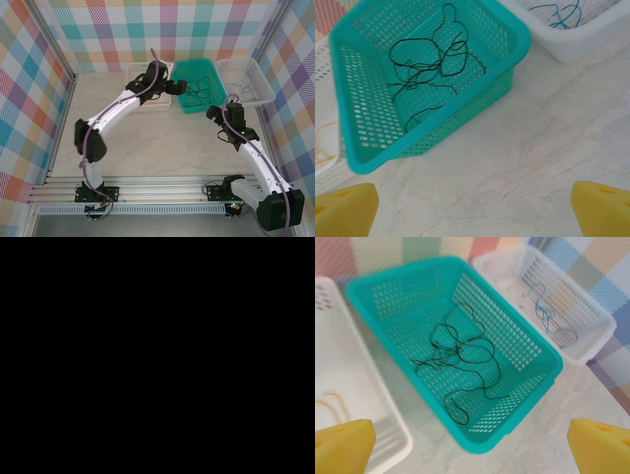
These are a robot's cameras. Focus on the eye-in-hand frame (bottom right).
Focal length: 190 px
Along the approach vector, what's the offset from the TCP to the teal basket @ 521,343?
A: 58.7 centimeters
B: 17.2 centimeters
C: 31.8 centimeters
C
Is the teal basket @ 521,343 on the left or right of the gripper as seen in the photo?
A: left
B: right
B
